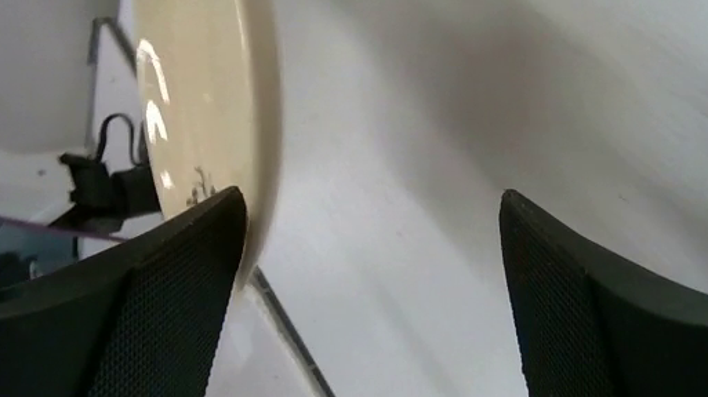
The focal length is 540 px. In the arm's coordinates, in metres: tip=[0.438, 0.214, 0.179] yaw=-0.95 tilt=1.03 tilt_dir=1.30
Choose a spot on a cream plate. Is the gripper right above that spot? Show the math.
Cream plate: at (207, 64)
Where the gripper would land: (627, 139)
Error right in the picture ≈ -0.083 m
Error up in the picture ≈ 0.036 m
Picture right, in the arm's axes = (cos(yaw), sin(yaw)) = (cos(-0.95), sin(-0.95)) = (0.582, -0.813)
Picture up, in the arm's axes = (-sin(yaw), cos(yaw)) = (0.813, 0.582)
Move = error right × picture right + error up × picture up = -0.083 × (0.582, -0.813) + 0.036 × (0.813, 0.582) = (-0.019, 0.088) m
Target = tip + move = (0.438, 0.214) + (-0.019, 0.088) = (0.419, 0.302) m
Distance to move = √((-0.019)² + 0.088²) = 0.090 m
Lined up (within 0.02 m)? 0.090 ≥ 0.02, so no
